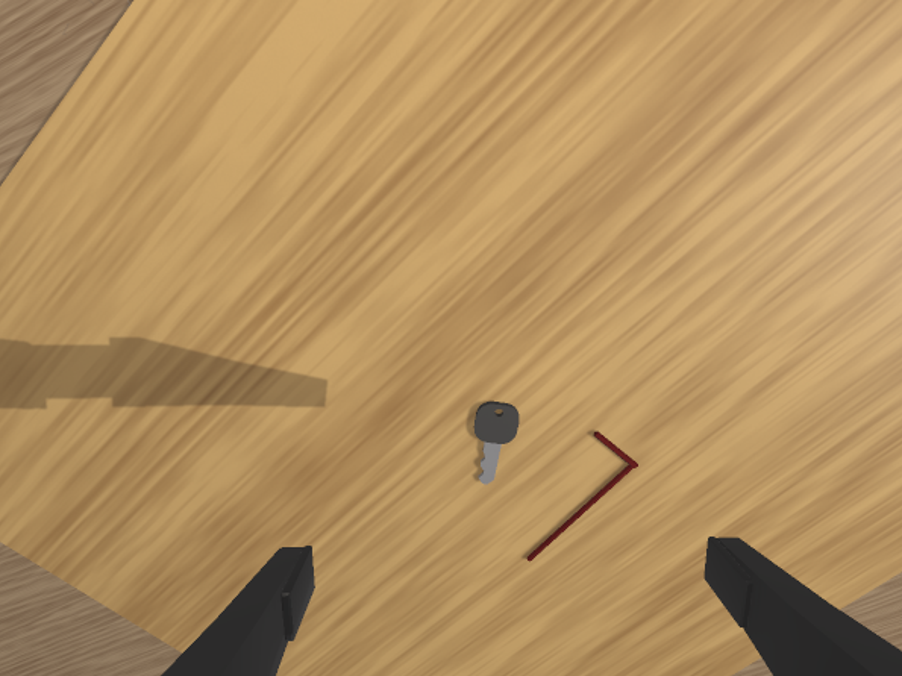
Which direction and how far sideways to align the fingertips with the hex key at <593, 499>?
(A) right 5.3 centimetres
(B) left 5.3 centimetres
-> (A)
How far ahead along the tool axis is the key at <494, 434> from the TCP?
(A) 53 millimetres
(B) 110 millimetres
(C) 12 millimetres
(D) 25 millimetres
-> (B)
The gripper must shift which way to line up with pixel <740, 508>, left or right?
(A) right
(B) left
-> (A)
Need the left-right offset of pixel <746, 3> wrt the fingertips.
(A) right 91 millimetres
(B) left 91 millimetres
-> (A)
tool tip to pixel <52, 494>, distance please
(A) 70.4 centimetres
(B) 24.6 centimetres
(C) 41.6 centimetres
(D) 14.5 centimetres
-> (B)
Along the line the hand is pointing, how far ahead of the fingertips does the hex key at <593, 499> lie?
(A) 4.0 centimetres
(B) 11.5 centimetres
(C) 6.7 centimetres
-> (B)
